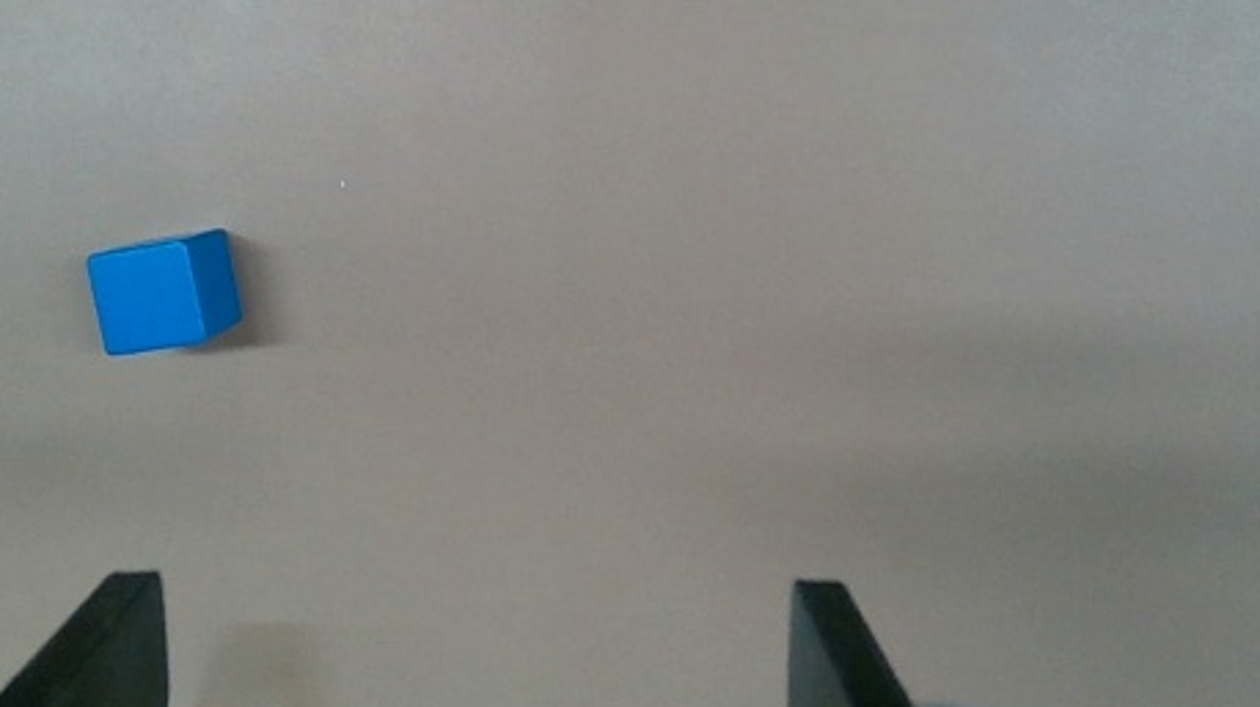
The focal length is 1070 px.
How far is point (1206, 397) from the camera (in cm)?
52.0
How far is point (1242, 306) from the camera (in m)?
0.52
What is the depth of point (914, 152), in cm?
51.6
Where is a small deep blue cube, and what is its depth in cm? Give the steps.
Location: (163, 295)
Endpoints: (97, 307), (235, 281)
Size in pixels = √((235 − 97)² + (307 − 281)²) = 140 px
Real size ≈ 6.4 cm
Depth = focal length × real size ÷ size in pixels = 1070 × 6.4 ÷ 140 = 48.9 cm
